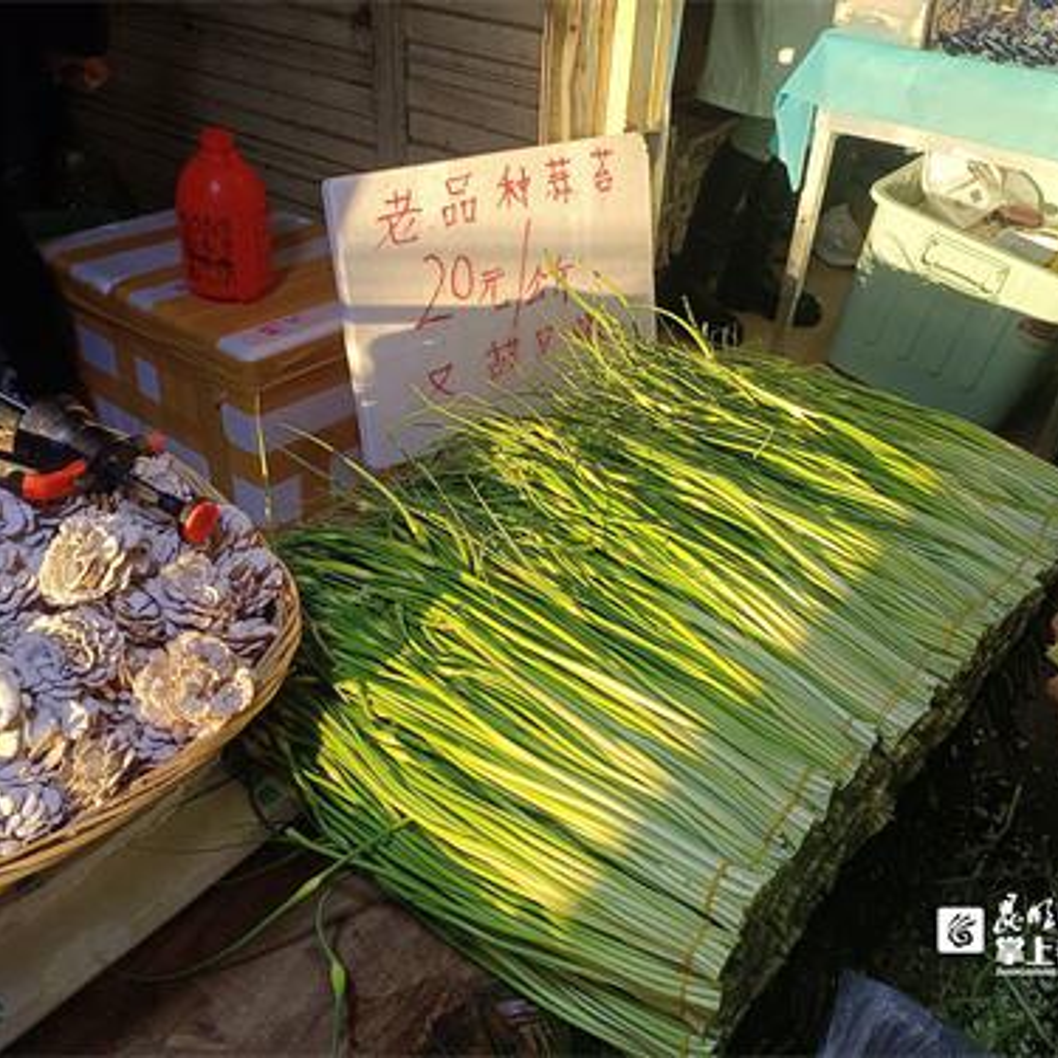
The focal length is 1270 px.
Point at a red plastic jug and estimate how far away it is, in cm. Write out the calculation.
Pixel: (224, 221)
Edges: (210, 128), (235, 300)
Size in pixels = √((235 − 210)² + (300 − 128)²) = 174 px
True size ≈ 19.6 cm
Distance from the camera = focal length × true size / size in pixels = 1270 × 19.6 / 174 = 143.1 cm
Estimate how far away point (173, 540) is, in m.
0.94
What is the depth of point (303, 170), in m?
2.00
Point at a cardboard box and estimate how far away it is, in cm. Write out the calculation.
Pixel: (218, 362)
Edges: (66, 238), (345, 466)
Size in pixels = √((345 − 66)² + (466 − 238)²) = 360 px
True size ≈ 40.7 cm
Distance from the camera = focal length × true size / size in pixels = 1270 × 40.7 / 360 = 143.6 cm
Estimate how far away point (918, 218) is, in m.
1.75
